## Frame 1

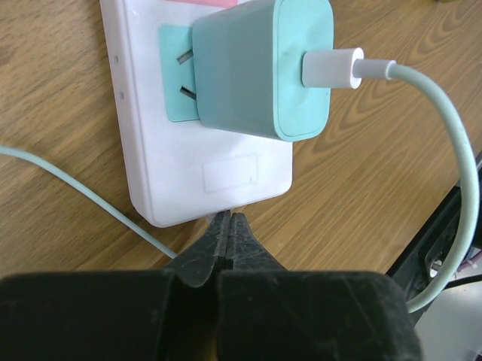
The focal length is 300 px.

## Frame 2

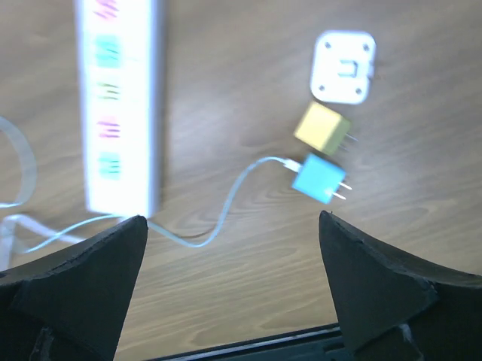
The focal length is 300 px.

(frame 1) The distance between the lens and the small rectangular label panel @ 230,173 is 5.2 in.
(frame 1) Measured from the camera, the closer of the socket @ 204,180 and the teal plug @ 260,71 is the teal plug.
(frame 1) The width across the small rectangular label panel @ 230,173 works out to 0.6 in.
